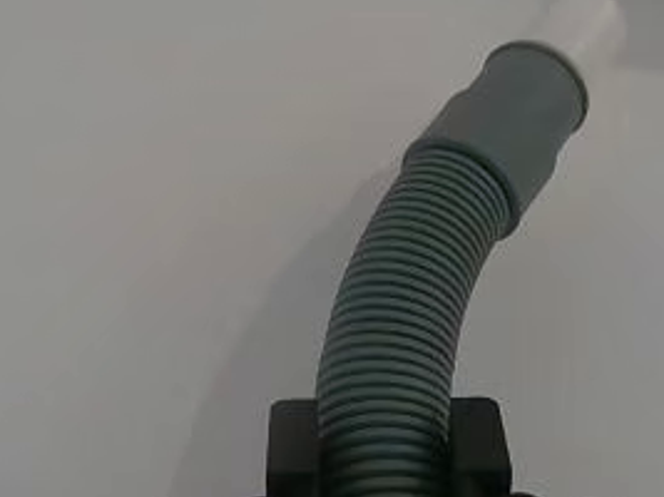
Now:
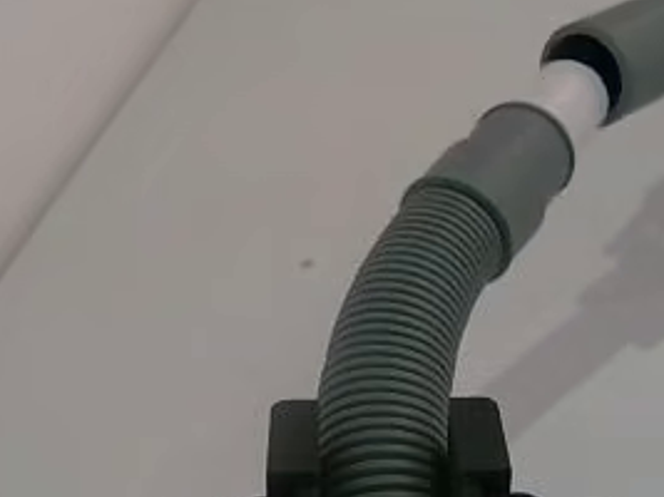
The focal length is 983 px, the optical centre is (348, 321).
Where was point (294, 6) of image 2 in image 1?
out of view
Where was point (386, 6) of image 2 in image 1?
out of view
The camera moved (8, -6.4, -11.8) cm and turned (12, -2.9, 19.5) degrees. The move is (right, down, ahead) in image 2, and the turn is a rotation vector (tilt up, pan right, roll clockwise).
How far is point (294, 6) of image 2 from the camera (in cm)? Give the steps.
In image 1: out of view, so can't triangulate
Depth by eye ≈ 58.2 cm
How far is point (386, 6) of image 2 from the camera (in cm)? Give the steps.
In image 1: out of view, so can't triangulate
Depth by eye ≈ 56.1 cm
